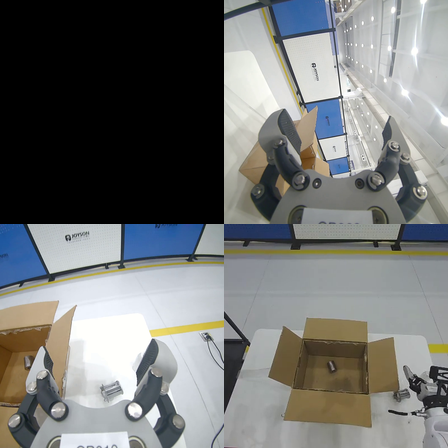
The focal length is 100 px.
What's the as-the-crow-flies distance from the small dark metal cylinder seen at 28,362 to the white table seen at 106,334? In cm, please. No need to be exact. Answer: 34
What distance separates the small dark metal cylinder seen at 28,362 from the camera? In cm, please. No need to be exact. Answer: 37
Next, the distance between the open cardboard box seen at 0,351 and the point at 204,303. In cm, please. No need to be exact. Answer: 216
Who's closer to the camera, the point at 195,305 or the white table seen at 106,334? Answer: white table seen at 106,334
In this picture, how far from the camera is the open cardboard box seen at 0,351? In cm, please. No need to be exact. Answer: 38
What depth would a depth sensor at the camera report for the point at 167,243? In cm, please. No need to be exact. Answer: 197
Please identify which of the point at 19,352 and the point at 187,273 is nearest the camera. Answer: point at 19,352
Could you estimate how far the point at 159,251 is from the camera? In cm, please. No need to be exact. Answer: 207
